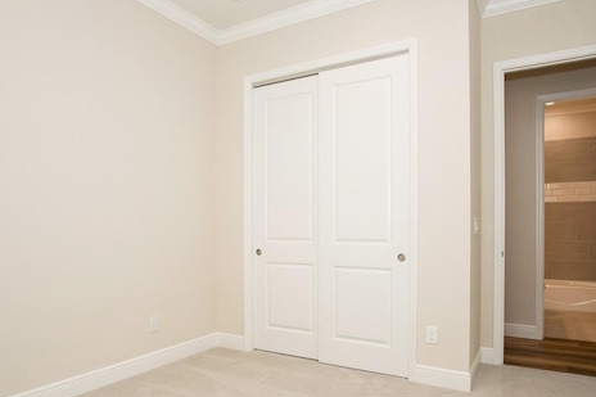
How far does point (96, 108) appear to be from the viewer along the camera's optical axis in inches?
112

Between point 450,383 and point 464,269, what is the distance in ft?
2.53

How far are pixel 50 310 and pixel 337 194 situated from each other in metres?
2.09

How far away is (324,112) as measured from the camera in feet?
11.0

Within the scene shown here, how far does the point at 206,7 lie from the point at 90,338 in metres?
2.65

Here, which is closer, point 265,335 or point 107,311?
point 107,311

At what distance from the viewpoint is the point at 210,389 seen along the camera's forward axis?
2696 millimetres

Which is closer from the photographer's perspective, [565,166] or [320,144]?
[320,144]

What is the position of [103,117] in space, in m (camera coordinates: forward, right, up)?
(2.89, -1.33, 0.55)

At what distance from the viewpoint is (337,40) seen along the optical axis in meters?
3.33

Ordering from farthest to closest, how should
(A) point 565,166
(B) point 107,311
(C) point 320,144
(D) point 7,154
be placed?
(A) point 565,166 > (C) point 320,144 > (B) point 107,311 > (D) point 7,154

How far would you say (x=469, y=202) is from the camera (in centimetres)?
276

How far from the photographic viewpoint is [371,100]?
317 centimetres

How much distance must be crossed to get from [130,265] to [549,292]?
6.21 meters

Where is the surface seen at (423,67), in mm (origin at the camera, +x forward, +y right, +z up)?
(2972, 874, 909)

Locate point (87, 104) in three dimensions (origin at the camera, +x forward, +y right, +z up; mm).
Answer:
(2796, -1384, 614)

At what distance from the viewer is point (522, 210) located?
4.18 meters

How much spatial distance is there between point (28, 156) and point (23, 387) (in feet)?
4.36

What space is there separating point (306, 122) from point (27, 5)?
198 centimetres

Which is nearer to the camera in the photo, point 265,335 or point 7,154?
point 7,154

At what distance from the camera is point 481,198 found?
131 inches

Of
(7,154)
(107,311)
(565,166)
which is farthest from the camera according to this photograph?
(565,166)

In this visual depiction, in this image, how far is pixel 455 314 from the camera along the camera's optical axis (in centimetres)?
276
